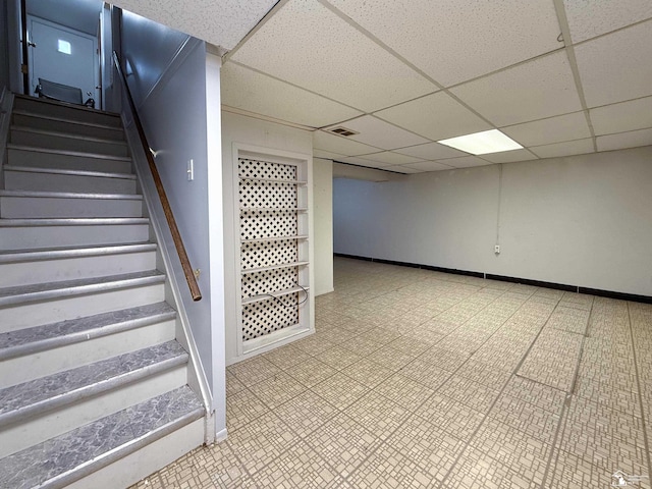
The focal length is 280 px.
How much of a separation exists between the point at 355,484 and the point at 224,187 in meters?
2.16

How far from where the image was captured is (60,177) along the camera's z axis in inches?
87.7

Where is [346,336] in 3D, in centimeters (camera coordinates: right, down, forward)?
(22, 99, 304)

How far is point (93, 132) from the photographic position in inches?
117

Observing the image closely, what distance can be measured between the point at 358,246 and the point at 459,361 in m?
5.32

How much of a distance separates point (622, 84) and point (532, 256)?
3.69 metres

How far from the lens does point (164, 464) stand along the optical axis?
145 cm

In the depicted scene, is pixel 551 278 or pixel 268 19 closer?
pixel 268 19

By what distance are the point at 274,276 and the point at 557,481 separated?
2.39m

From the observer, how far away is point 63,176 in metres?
2.24

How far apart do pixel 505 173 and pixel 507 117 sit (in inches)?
120

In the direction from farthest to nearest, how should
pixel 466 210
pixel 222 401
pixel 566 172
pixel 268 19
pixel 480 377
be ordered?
1. pixel 466 210
2. pixel 566 172
3. pixel 480 377
4. pixel 222 401
5. pixel 268 19

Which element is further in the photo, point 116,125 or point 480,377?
point 116,125

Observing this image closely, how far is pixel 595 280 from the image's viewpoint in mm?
4391

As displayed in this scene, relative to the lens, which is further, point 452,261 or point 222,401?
point 452,261

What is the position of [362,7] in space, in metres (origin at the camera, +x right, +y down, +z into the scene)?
(0.15, -1.01, 1.21)

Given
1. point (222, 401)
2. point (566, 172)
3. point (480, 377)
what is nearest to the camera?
point (222, 401)

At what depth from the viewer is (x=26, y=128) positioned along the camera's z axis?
242 centimetres

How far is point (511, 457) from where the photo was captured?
1.53 metres

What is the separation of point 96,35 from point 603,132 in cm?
861

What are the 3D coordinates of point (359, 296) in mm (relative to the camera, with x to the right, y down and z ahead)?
(519, 823, 4449)

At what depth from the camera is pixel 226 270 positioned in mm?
2438

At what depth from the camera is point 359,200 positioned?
7594mm
